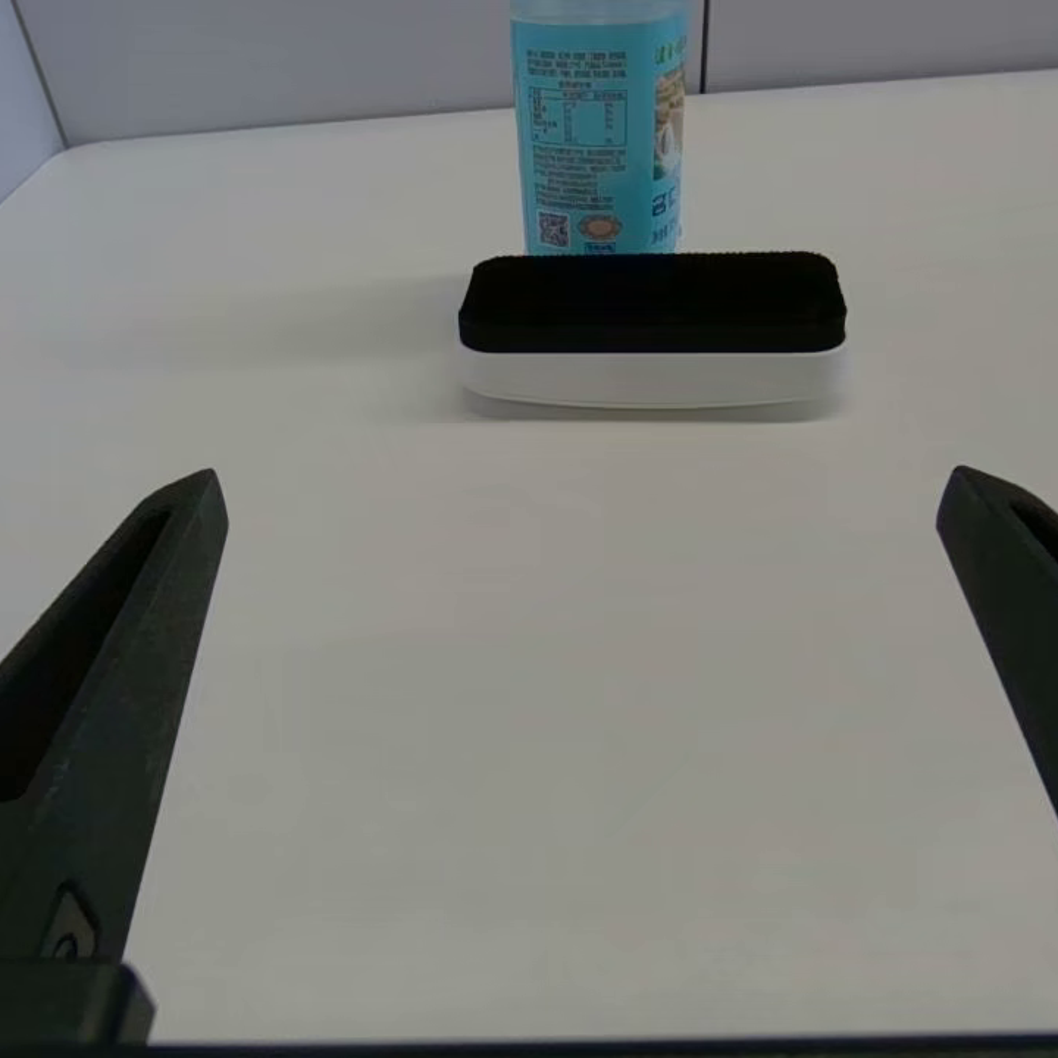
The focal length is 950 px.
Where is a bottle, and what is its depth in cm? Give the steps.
Location: (598, 49)
Endpoints: (517, 127), (682, 127)
Size in pixels = 682 − 517 = 165 px
Real size ≈ 5.8 cm
Distance from the camera = focal length × real size ÷ size in pixels = 950 × 5.8 ÷ 165 = 33.4 cm
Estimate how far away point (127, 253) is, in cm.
46.5
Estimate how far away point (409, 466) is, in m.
0.312
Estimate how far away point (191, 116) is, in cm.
59.4
